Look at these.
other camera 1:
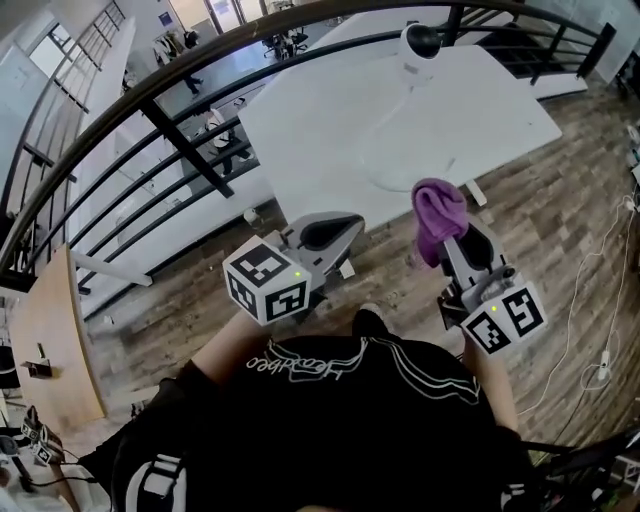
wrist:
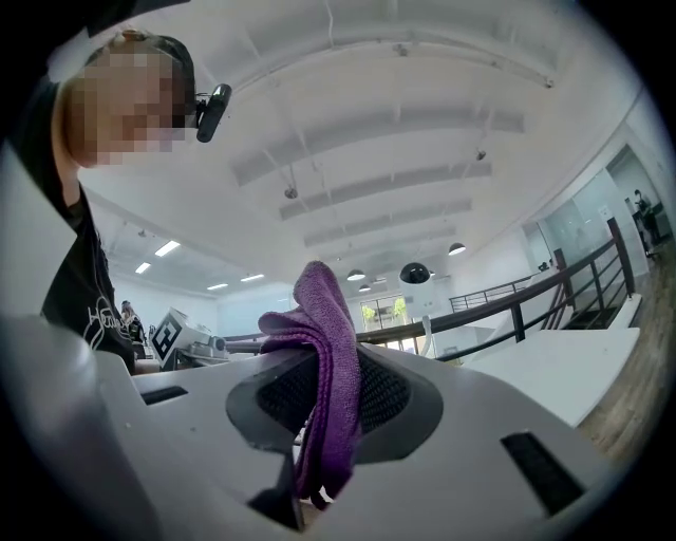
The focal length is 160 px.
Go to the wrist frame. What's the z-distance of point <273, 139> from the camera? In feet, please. 6.7 ft.
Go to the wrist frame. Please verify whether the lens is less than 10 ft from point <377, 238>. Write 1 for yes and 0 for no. 0
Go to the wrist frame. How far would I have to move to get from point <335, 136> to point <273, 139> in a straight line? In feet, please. 3.3 ft.
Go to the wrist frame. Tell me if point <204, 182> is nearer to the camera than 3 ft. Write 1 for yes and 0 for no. 0
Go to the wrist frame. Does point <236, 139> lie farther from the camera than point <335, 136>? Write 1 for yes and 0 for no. 0
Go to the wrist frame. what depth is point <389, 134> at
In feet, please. 7.0 ft.
